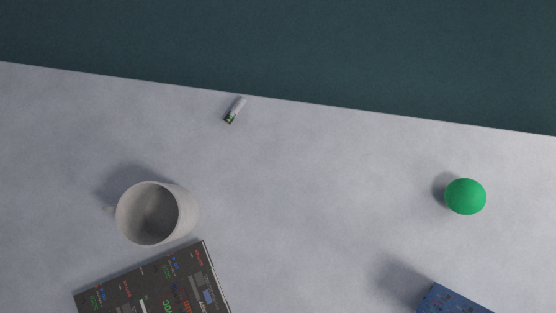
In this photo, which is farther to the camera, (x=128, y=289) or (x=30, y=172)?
(x=30, y=172)

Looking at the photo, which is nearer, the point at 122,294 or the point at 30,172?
the point at 122,294

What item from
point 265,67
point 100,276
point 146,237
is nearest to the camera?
point 146,237

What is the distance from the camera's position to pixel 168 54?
1.399m

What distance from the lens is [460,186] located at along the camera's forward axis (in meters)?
0.499

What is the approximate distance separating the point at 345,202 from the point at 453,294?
193mm

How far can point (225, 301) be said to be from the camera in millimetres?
524

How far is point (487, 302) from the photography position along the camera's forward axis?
0.521 meters

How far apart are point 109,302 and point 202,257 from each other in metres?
0.155

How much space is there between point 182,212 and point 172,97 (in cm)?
21.7

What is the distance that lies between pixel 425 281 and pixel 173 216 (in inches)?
16.20

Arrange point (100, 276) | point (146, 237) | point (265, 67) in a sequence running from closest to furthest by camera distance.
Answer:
point (146, 237)
point (100, 276)
point (265, 67)

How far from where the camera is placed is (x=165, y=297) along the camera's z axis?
513 mm

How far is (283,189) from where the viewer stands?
1.803ft

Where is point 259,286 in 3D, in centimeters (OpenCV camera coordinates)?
(-3.0, 20.4, 52.9)

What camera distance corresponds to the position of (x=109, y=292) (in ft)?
1.691

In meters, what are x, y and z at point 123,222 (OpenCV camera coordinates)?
(-0.213, 0.091, 0.465)

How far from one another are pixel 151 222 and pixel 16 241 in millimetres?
222

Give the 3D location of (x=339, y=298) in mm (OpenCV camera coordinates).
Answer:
(96, 221, 525)

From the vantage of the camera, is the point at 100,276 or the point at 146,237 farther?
the point at 100,276

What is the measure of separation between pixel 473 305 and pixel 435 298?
83 millimetres

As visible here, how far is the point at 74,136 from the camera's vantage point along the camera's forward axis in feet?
1.859

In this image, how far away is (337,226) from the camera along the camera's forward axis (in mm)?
540
